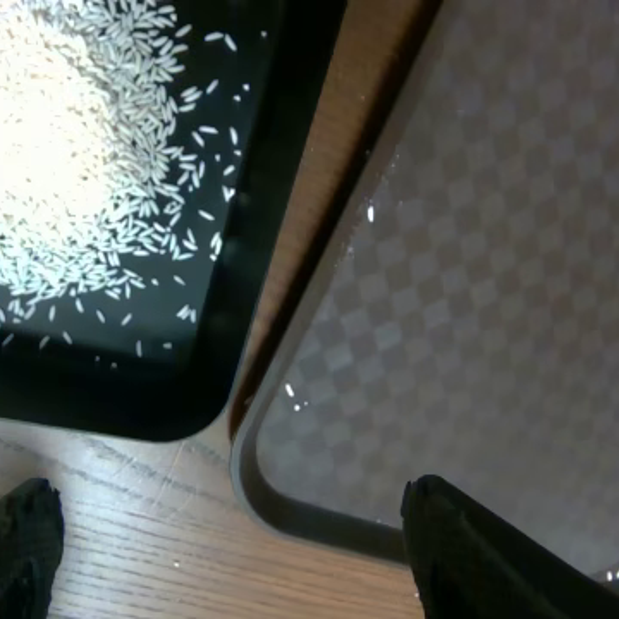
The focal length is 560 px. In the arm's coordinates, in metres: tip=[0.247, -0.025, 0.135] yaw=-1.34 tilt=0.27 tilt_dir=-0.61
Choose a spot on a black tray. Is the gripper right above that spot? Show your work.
Black tray: pixel (157, 398)
Where the gripper would land: (153, 298)
Gap right in the picture ≈ 0.000 m
Gap up in the picture ≈ -0.041 m
Picture right, in the arm's axes = (cos(yaw), sin(yaw)) = (cos(-1.34), sin(-1.34)) = (0.229, -0.973)
Picture up, in the arm's axes = (-sin(yaw), cos(yaw)) = (0.973, 0.229)
Move = gap right × picture right + gap up × picture up = 0.000 × (0.229, -0.973) + (-0.041) × (0.973, 0.229) = (-0.040, -0.009) m
New position = tip + move = (0.247, -0.025) + (-0.040, -0.009) = (0.207, -0.034) m
Length of the move = √((-0.040)² + (-0.009)²) = 0.041 m
Lined up (within 0.02 m)? 0.041 ≥ 0.02, so no
